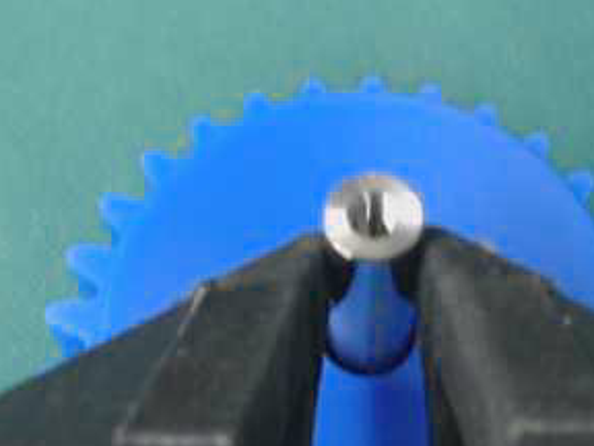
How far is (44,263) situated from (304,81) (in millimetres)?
59

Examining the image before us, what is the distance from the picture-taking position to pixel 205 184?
19.0 cm

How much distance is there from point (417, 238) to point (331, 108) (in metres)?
0.046

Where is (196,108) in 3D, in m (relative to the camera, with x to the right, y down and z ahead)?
(-0.019, -0.021, 0.252)

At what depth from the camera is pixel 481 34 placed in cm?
25.6

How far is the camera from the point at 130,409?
0.094 metres

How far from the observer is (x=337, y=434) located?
0.180 m

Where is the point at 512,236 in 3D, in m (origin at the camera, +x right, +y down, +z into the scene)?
(0.030, 0.002, 0.184)

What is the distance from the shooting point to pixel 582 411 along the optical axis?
0.301ft

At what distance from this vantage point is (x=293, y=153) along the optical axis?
0.191 m

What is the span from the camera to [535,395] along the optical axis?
0.313 ft

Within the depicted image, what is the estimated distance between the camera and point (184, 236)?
18.5cm

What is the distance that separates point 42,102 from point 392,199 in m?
0.116

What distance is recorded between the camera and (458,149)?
0.627 feet

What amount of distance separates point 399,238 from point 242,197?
0.040 meters

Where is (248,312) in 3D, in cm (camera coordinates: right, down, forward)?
(-0.4, 0.8, 11.9)
